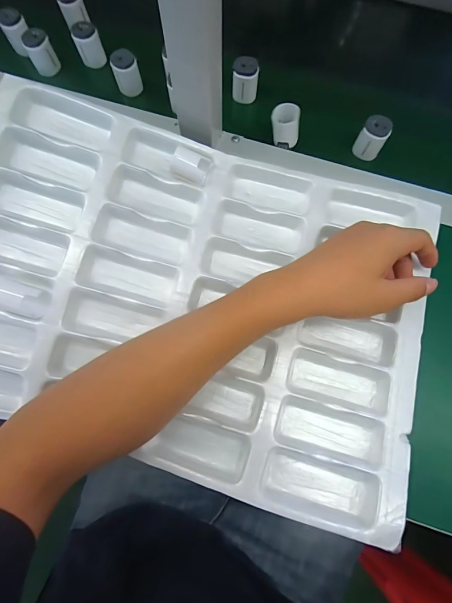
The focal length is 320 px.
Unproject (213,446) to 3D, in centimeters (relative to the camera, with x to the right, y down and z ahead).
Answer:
(-1.2, 13.3, 29.7)

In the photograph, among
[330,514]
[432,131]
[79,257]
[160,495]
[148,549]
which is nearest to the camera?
[330,514]

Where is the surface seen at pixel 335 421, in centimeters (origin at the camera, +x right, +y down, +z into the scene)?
(10.1, 11.1, 29.9)

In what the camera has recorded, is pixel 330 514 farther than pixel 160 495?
No

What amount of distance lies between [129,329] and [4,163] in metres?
0.204

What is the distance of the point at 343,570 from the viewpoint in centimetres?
38.9

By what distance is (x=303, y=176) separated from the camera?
34.5 cm

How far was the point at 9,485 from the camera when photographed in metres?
0.220

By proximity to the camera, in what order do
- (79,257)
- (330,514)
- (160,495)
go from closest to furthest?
(330,514) < (79,257) < (160,495)

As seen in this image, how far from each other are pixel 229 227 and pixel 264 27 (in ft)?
2.625

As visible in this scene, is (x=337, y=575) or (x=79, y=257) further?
(x=337, y=575)

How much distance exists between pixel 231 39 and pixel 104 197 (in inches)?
31.96

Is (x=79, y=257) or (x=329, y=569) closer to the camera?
(x=79, y=257)

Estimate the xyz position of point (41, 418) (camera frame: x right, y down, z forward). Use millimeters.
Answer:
(-139, 88, 244)

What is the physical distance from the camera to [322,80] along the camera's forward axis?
2.931 ft

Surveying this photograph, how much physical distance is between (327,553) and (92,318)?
374 millimetres

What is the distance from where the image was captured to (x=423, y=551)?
27.89 inches

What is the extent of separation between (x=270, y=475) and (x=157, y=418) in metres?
0.111

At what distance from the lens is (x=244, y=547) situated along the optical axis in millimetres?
367

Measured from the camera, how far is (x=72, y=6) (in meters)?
0.403

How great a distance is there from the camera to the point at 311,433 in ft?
0.966

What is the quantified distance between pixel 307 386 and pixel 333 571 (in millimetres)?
244

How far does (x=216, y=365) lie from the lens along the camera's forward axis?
0.882 feet
